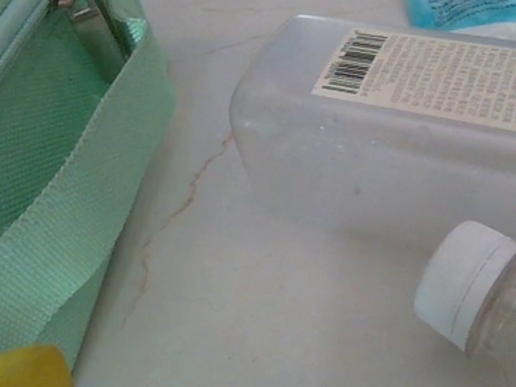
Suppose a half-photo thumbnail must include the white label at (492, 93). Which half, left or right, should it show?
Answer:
right
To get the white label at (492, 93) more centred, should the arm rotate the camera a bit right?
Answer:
yes
